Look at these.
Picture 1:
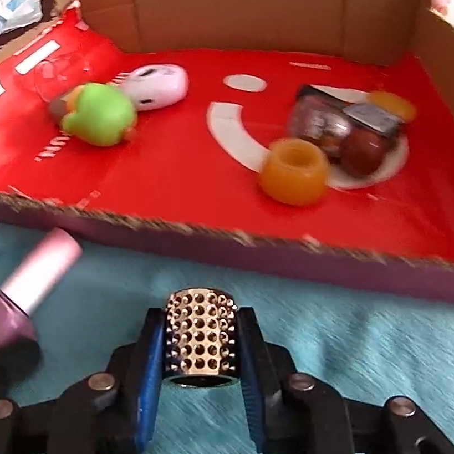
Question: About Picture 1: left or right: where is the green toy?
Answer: Left.

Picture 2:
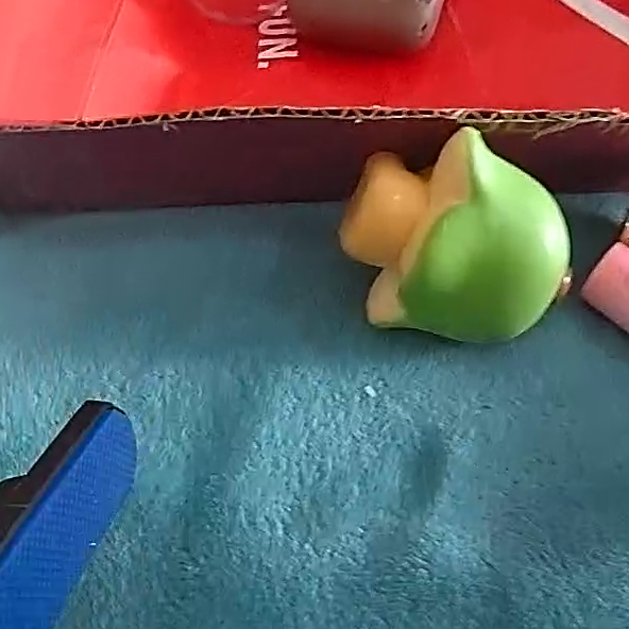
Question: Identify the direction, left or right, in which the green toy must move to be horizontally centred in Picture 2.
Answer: Left.

